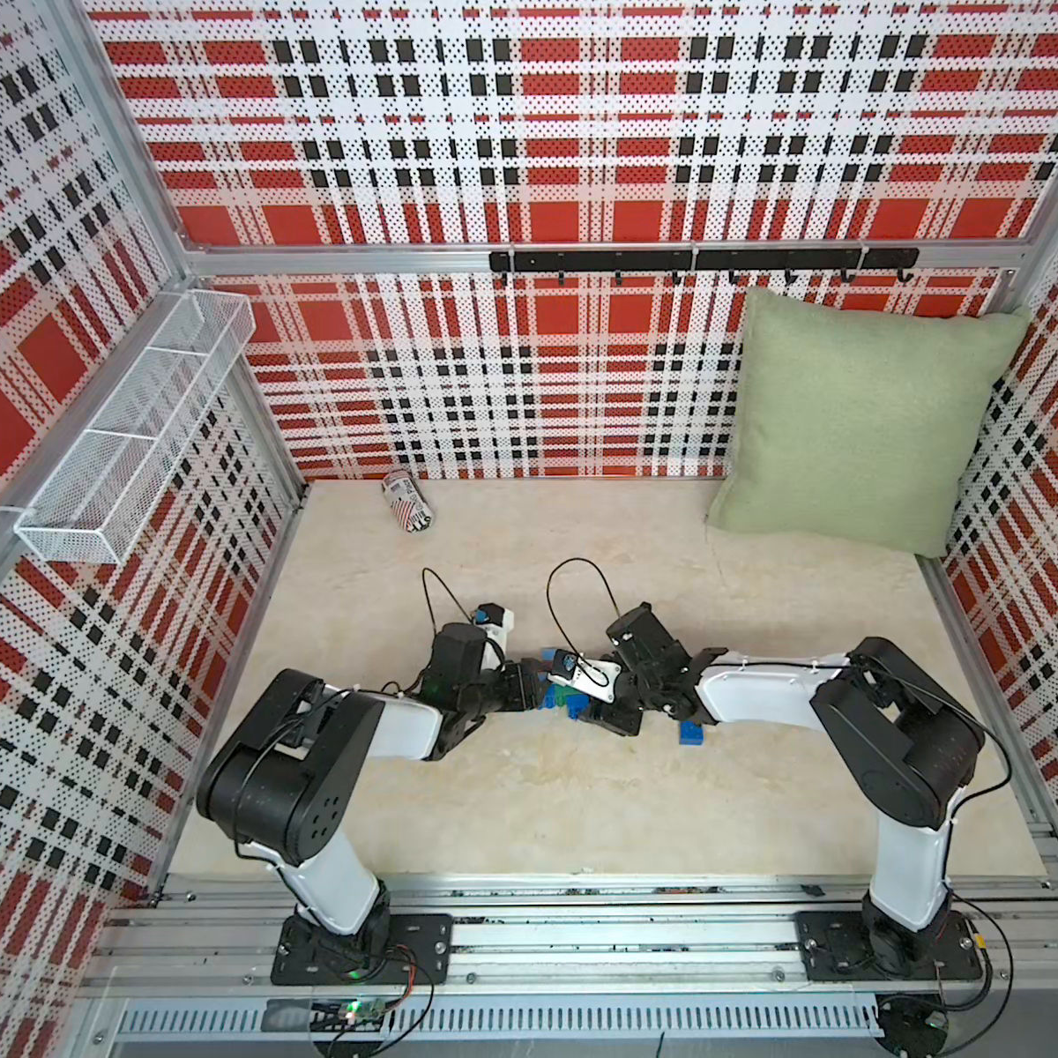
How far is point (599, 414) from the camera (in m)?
1.185
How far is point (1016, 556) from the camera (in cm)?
97.7
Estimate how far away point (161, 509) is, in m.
0.888
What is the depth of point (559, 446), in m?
1.247
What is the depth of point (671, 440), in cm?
123.3
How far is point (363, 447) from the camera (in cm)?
122.0
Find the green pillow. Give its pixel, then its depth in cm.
(838, 406), 98.6 cm
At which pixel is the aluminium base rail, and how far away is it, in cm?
(536, 968), 74.2 cm
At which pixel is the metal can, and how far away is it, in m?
(413, 511), 1.157 m
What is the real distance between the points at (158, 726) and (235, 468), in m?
0.430
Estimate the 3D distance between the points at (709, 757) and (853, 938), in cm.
26.0
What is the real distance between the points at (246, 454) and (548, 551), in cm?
55.3
